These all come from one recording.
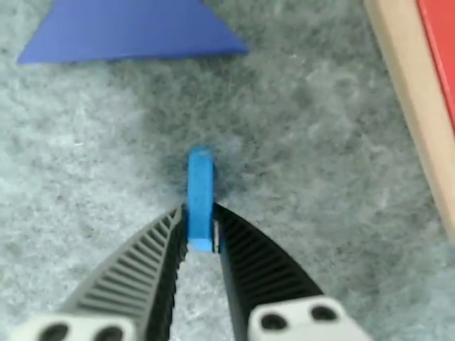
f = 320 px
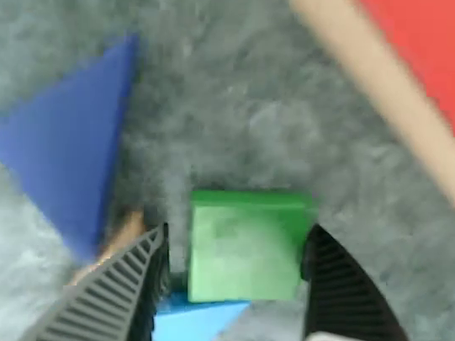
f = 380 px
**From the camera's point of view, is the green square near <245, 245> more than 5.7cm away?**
Yep.

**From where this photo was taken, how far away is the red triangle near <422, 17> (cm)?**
10.0cm.

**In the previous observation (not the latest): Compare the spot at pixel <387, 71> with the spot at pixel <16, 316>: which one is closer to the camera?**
The spot at pixel <387, 71>.

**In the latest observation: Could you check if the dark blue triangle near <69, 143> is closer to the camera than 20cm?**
Yep.

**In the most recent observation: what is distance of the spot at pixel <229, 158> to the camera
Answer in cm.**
11.6cm.

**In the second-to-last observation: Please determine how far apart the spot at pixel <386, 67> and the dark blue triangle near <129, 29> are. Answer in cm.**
8.6cm.

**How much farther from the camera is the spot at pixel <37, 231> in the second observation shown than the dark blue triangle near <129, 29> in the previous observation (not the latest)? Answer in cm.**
2.0cm.

